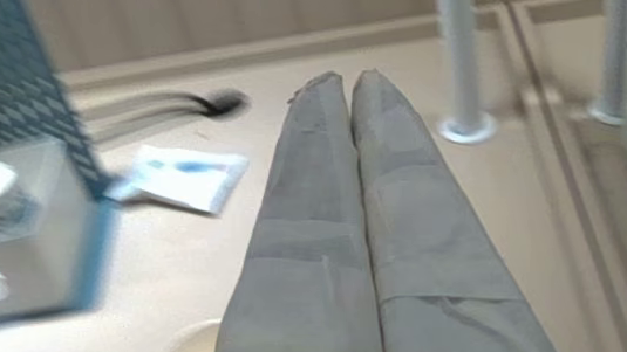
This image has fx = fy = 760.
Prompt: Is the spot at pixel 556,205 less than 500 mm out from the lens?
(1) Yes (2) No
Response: (2) No

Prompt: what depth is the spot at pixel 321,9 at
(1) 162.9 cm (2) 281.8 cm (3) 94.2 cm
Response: (3) 94.2 cm

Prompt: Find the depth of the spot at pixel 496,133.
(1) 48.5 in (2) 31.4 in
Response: (2) 31.4 in

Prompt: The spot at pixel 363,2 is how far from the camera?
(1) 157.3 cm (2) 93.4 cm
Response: (2) 93.4 cm

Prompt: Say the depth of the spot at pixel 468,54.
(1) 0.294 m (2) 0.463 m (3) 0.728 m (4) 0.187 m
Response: (3) 0.728 m

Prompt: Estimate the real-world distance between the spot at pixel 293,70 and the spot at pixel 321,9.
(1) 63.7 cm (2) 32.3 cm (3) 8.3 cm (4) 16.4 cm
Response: (3) 8.3 cm

